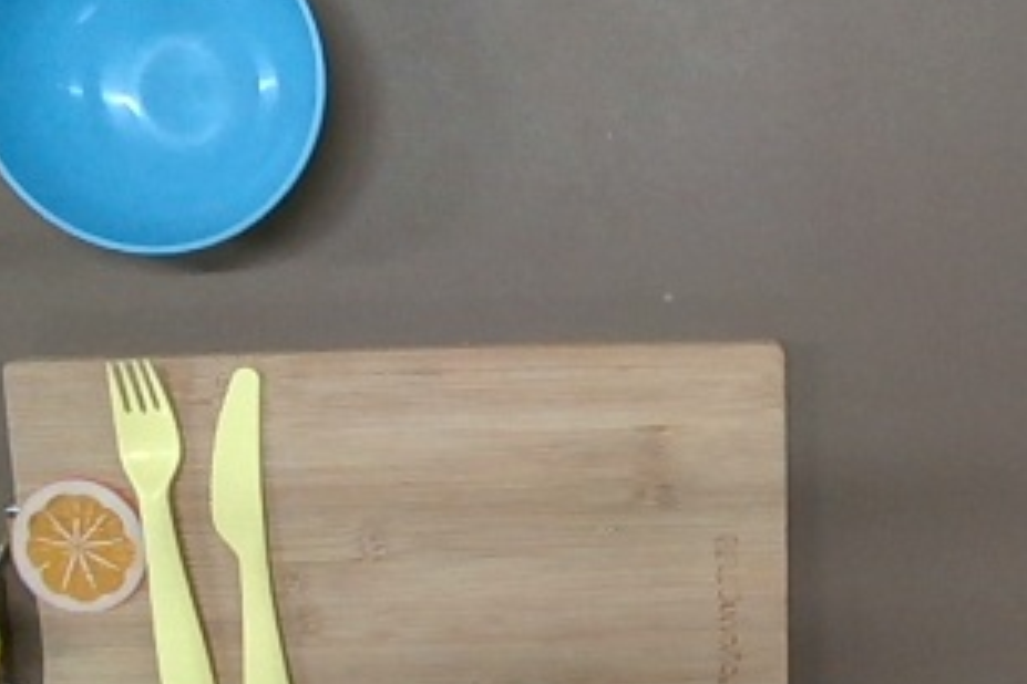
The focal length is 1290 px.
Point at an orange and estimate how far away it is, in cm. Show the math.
Position in the image: (78, 532)
Edge pixels: (76, 479), (76, 612)
Span in the image = 612 − 479 = 133 px
Real span ≈ 5.8 cm
Depth = focal length × real span ÷ span in the image = 1290 × 5.8 ÷ 133 = 56.3 cm
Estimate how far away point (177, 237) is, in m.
0.511
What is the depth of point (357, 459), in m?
0.551
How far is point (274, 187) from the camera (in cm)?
50.7
